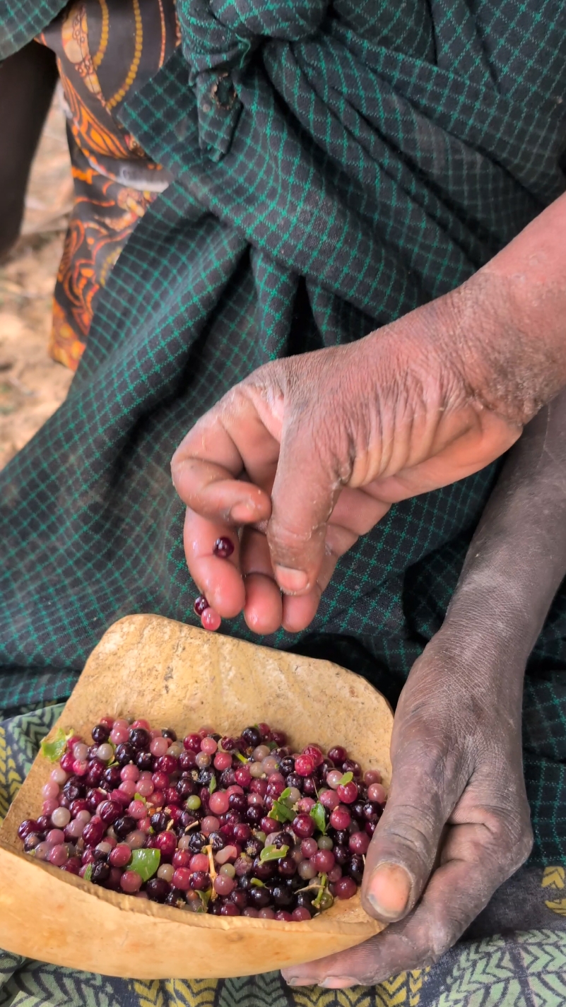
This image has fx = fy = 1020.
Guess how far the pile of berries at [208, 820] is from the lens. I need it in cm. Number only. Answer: 48.6
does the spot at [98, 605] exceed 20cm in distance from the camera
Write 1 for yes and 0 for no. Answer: 1
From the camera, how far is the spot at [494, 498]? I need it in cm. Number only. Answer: 56.5
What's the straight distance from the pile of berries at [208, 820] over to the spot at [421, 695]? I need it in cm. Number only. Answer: 11.7
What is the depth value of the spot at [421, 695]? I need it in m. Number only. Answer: 0.475
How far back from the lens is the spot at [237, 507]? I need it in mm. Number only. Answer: 430
